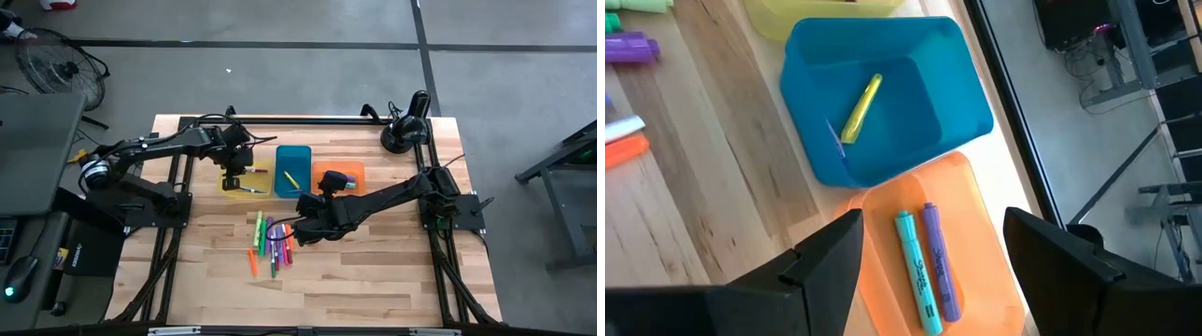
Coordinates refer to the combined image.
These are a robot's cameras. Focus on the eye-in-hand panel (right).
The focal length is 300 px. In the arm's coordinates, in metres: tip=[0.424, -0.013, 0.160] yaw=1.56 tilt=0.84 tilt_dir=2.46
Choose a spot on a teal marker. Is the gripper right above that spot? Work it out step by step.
Teal marker: pixel (917, 270)
Going straight down, the gripper lands at: (801, 235)
Gap right in the image ≈ 0.108 m
Gap up in the image ≈ -0.030 m
Image right, in the arm's axes = (cos(yaw), sin(yaw)) = (cos(1.56), sin(1.56)) = (0.011, 1.000)
Image up, in the arm's axes = (-sin(yaw), cos(yaw)) = (-1.000, 0.011)
Move = gap right * image right + gap up * image up = 0.108 * (0.011, 1.000) + (-0.030) * (-1.000, 0.011) = (0.031, 0.108) m
New position = tip + move = (0.424, -0.013) + (0.031, 0.108) = (0.455, 0.095) m
Distance to move = sqrt(0.031^2 + 0.108^2) = 0.112 m
Lined up (within 0.02 m)? 0.112 >= 0.02, so no
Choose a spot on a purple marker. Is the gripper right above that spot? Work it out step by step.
Purple marker: pixel (938, 261)
Going straight down, the gripper lands at: (801, 235)
Gap right in the image ≈ 0.136 m
Gap up in the image ≈ -0.022 m
Image right, in the arm's axes = (cos(yaw), sin(yaw)) = (cos(1.56), sin(1.56)) = (0.011, 1.000)
Image up, in the arm's axes = (-sin(yaw), cos(yaw)) = (-1.000, 0.011)
Move = gap right * image right + gap up * image up = 0.136 * (0.011, 1.000) + (-0.022) * (-1.000, 0.011) = (0.023, 0.136) m
New position = tip + move = (0.424, -0.013) + (0.023, 0.136) = (0.447, 0.123) m
Distance to move = sqrt(0.023^2 + 0.136^2) = 0.138 m
Lined up (within 0.02 m)? 0.138 >= 0.02, so no
